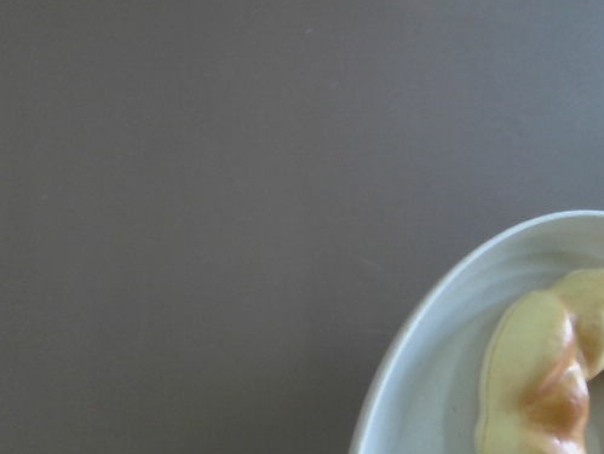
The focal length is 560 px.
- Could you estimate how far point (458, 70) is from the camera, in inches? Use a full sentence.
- The camera sees point (458, 70) at a depth of 9.1 in.
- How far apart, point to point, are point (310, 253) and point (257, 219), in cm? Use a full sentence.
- Point (257, 219) lies at a distance from point (310, 253) of about 2.3 cm.
